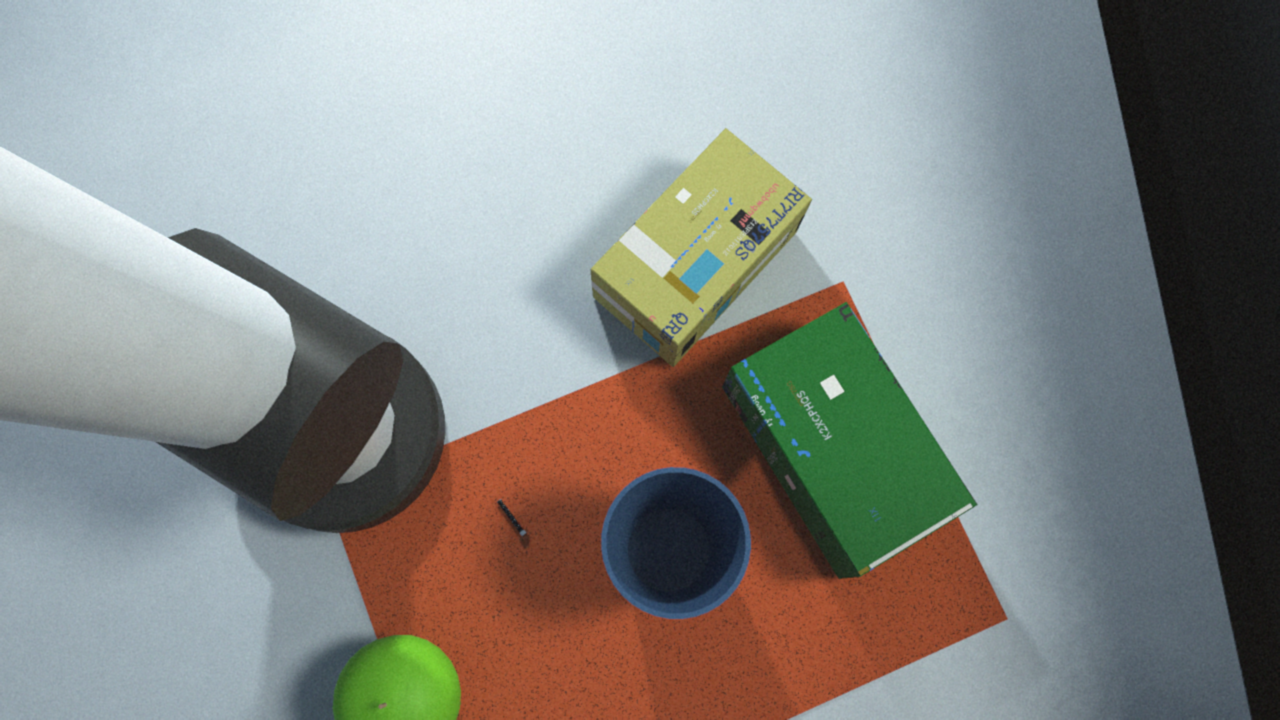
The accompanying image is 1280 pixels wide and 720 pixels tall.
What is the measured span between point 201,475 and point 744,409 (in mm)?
373

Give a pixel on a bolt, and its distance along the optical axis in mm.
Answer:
(513, 519), 699 mm

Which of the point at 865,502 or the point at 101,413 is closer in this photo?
the point at 101,413

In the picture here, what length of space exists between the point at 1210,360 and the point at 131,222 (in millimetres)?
773

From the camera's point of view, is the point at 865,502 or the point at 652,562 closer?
the point at 865,502

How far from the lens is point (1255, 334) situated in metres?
0.76

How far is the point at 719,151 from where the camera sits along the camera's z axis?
0.69m

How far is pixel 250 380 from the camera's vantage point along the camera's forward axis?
0.44 meters

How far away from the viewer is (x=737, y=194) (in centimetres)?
68.9

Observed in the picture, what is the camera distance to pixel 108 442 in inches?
28.04

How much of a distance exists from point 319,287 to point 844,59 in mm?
426

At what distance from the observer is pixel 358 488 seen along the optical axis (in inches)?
26.46

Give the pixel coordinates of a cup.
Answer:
(676, 543)

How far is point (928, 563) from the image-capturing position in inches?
27.64

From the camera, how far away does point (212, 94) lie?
2.532 feet

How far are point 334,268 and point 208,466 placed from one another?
276 mm

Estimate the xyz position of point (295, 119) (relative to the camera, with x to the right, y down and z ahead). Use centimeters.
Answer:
(-25.6, -17.9, 76.8)

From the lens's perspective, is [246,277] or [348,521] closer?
[246,277]

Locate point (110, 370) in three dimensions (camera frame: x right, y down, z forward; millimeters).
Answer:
(-174, 3, 339)
